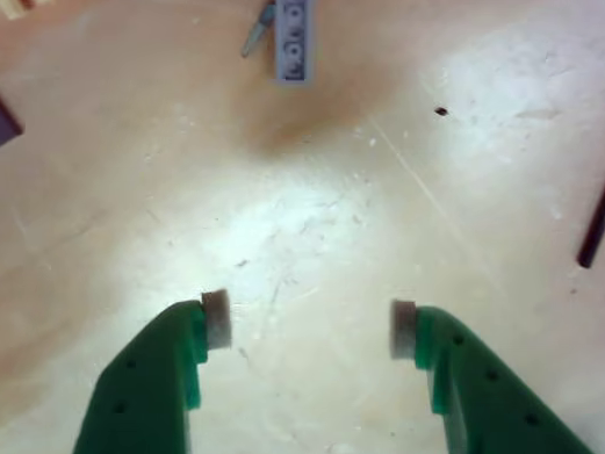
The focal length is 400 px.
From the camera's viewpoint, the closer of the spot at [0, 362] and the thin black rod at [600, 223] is the thin black rod at [600, 223].
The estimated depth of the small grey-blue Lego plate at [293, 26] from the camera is 12.0 centimeters.
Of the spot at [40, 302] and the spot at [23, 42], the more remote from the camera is the spot at [40, 302].
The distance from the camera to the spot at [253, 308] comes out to 15.4 centimeters.
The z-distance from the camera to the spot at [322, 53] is 12.5 centimeters.
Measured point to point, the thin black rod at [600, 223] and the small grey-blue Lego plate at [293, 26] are 12.3 centimeters apart.
